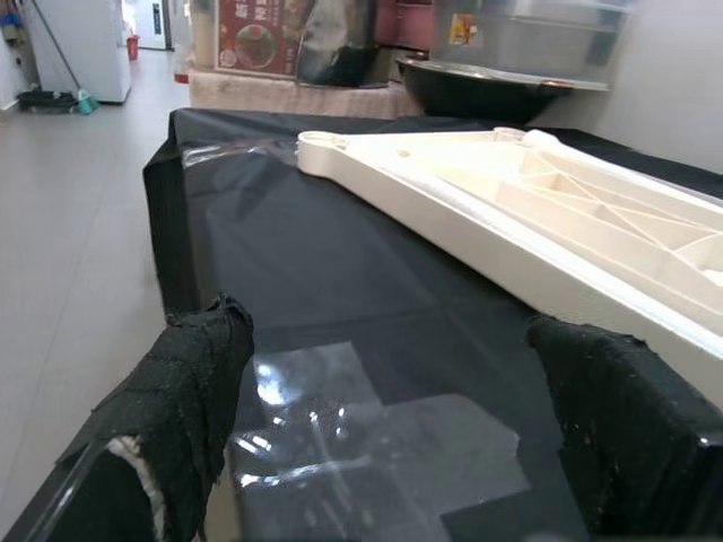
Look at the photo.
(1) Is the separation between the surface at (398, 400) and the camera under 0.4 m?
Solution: yes
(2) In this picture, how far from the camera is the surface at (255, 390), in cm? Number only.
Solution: 21.6
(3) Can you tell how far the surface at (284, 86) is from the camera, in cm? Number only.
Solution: 101.6
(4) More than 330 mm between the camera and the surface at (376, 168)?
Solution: yes
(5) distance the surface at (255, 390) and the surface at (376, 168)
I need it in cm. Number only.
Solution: 26.2
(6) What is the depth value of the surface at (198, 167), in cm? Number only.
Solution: 46.0
